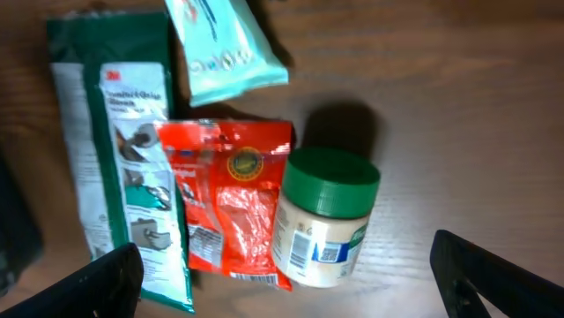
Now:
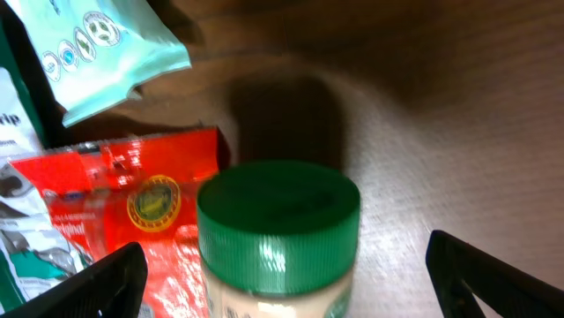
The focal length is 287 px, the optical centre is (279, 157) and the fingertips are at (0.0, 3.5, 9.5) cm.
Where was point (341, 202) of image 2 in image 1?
[367, 175]
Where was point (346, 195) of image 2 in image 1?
[371, 173]
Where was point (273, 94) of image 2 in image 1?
[333, 107]
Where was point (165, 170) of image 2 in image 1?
[253, 144]
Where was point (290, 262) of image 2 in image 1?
[336, 198]
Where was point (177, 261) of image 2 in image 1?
[255, 203]
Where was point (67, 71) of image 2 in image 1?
[207, 73]
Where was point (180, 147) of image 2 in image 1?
[265, 131]
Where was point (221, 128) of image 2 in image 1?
[294, 123]
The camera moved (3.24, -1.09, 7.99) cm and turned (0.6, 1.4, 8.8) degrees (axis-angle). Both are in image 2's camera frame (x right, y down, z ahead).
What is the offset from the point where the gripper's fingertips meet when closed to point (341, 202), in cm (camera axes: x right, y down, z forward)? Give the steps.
In image 1: (367, 175)
Lens distortion: small
With the camera's turn undone = (367, 175) rotated by (-0.6, -1.4, -8.8) degrees = (361, 165)
Parallax in y = 165 - 202 = -37 px
Pixels from centre = 165 - 157 = 8 px
Depth = (focal length × move down - pixels from centre × move ahead) / parallax = (287 × (-1.09) - 8 × 7.99) / (-37) = (-312.83 - 63.92) / (-37) = -376.75 / (-37) = 10.2 cm
Right of the camera = (x - centre x) × depth / focal length = (341 - 279) × 10.2 / 287 = 2.2 cm
Down from the camera = (y - centre y) × depth / focal length = (202 - 157) × 10.2 / 287 = 1.6 cm
Offset = (right, down, depth) - fingertips = (2.2, 1.6, 10.2) - (0.0, 3.5, 9.5) = (2.2, -1.9, 0.7) cm
Between the fingers? maybe
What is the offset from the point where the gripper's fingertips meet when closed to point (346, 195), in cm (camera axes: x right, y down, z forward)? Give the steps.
In image 1: (371, 173)
Lens distortion: small
With the camera's turn undone = (371, 173) rotated by (-0.6, -1.4, -8.8) degrees = (365, 162)
Parallax in y = 162 - 195 = -33 px
Pixels from centre = 162 - 157 = 5 px
Depth = (focal length × move down - pixels from centre × move ahead) / parallax = (287 × (-1.09) - 5 × 7.99) / (-33) = (-312.83 - 39.95) / (-33) = -352.78 / (-33) = 10.7 cm
Right of the camera = (x - centre x) × depth / focal length = (346 - 279) × 10.7 / 287 = 2.5 cm
Down from the camera = (y - centre y) × depth / focal length = (195 - 157) × 10.7 / 287 = 1.4 cm
Offset = (right, down, depth) - fingertips = (2.5, 1.4, 10.7) - (0.0, 3.5, 9.5) = (2.5, -2.1, 1.2) cm
Between the fingers? no
